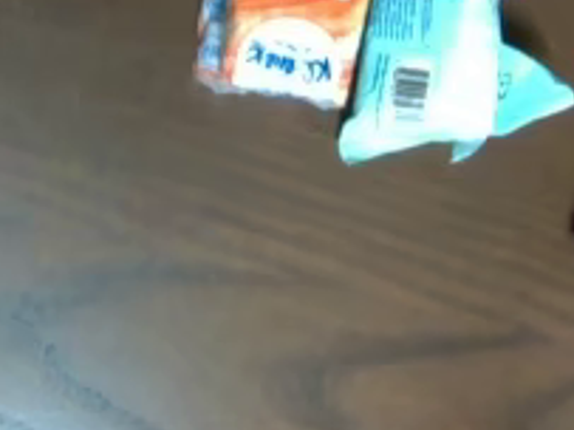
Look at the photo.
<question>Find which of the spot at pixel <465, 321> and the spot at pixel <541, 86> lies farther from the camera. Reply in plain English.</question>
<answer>The spot at pixel <465, 321> sits farther back.</answer>
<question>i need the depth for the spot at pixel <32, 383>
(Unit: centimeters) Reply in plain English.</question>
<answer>33 cm from the camera.</answer>
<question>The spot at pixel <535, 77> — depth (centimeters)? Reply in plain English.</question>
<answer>About 32 cm.</answer>
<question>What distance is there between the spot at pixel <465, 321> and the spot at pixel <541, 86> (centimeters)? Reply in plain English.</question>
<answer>Roughly 10 cm in a straight line.</answer>
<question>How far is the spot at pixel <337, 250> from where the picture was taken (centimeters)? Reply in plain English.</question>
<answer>Its depth is about 36 cm.</answer>
